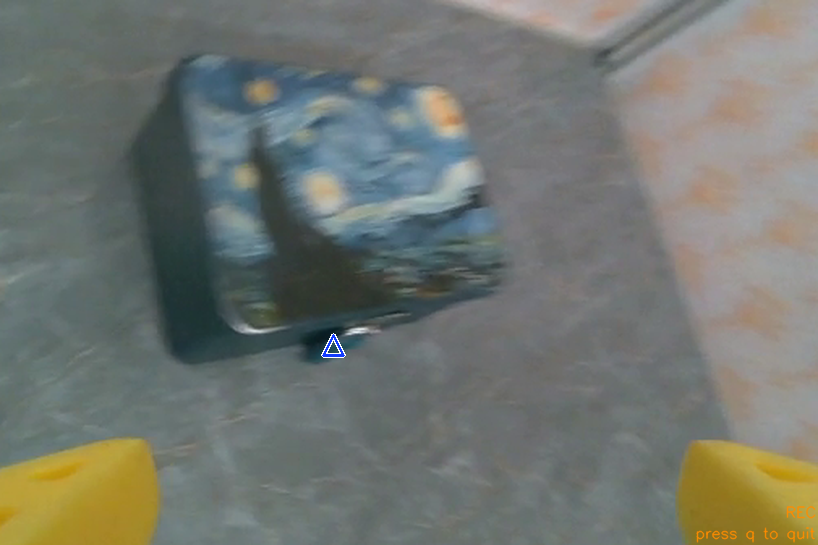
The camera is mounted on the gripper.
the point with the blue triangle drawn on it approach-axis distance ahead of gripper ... 0.207 meters
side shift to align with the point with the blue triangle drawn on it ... Left: 0.044 meters
